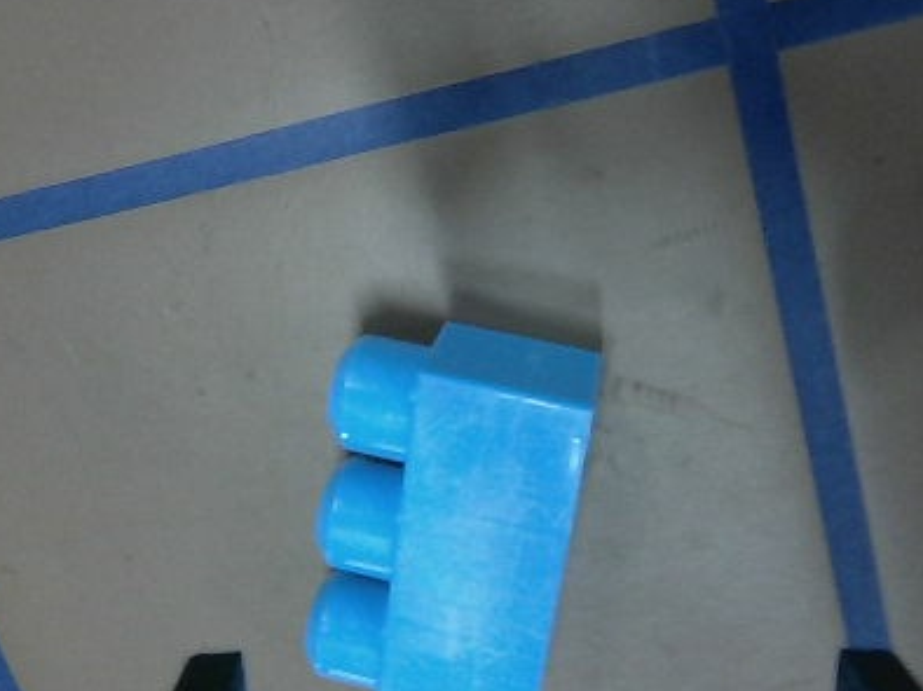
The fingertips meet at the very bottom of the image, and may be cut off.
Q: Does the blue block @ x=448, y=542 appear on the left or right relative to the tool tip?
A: Left.
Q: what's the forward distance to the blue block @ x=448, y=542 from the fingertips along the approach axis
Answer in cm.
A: ~7.7 cm.
